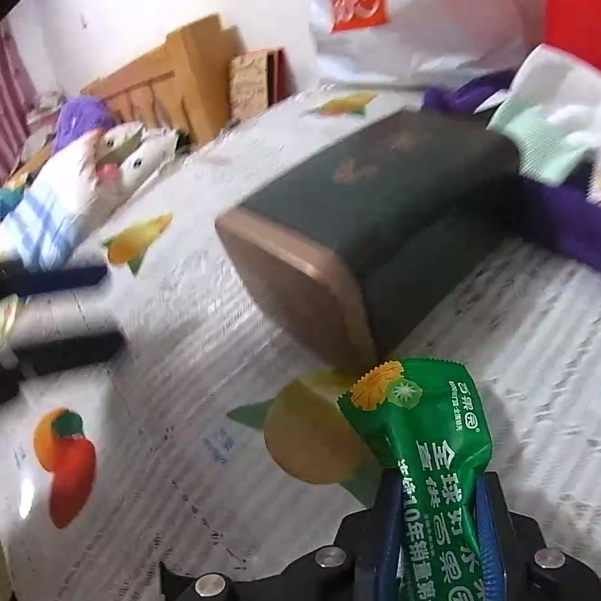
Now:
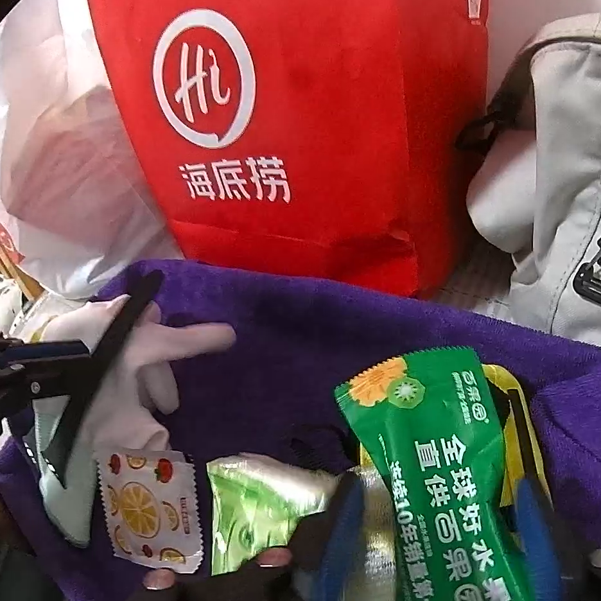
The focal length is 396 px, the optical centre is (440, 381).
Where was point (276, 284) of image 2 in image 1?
out of view
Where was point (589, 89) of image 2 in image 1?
out of view
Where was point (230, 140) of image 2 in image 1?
out of view
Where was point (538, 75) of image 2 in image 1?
out of view
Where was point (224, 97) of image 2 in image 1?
out of view
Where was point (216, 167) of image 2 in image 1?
out of view
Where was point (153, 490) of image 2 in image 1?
out of view
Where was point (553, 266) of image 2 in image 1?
out of view
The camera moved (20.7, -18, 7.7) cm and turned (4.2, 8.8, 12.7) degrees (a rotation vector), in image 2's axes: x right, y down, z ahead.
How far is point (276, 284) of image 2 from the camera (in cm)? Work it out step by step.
In image 1: out of view, so can't triangulate
Depth by eye ≈ 20.6 cm
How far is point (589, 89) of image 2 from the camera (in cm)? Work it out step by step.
In image 1: out of view, so can't triangulate
Depth by eye ≈ 11.6 cm
